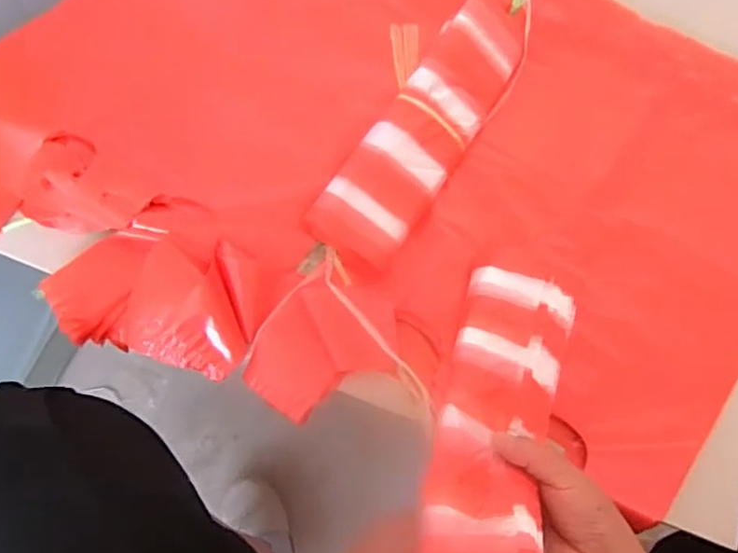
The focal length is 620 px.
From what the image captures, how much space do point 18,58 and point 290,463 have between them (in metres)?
0.624

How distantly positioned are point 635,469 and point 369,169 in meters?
0.345

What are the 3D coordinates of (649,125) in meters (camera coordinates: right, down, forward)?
(0.286, -0.153, 0.632)

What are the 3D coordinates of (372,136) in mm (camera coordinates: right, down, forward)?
(3, -130, 579)

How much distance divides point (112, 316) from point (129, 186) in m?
0.118

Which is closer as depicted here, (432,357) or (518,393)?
(518,393)

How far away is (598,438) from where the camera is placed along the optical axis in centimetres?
51.8

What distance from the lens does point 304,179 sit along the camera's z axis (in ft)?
1.980

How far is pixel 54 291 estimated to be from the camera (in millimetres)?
549

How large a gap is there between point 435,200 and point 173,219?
241mm

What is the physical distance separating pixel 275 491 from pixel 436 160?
1.864 ft

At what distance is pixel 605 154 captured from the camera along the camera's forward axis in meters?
0.626

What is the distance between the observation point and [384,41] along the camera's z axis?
2.080 feet

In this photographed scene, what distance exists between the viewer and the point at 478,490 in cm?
39.6

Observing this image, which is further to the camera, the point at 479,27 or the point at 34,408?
the point at 479,27

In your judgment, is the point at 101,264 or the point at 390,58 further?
the point at 390,58

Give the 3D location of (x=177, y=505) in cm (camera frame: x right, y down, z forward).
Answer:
(-16.3, 19.5, 51.7)

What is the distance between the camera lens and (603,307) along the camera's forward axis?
575 millimetres

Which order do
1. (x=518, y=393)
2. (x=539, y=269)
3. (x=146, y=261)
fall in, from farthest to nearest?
1. (x=539, y=269)
2. (x=146, y=261)
3. (x=518, y=393)

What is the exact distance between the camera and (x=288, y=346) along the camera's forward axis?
54.6 cm

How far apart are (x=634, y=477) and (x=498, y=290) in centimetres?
18.9

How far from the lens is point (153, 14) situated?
0.651 metres

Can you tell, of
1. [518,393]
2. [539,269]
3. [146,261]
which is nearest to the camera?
[518,393]
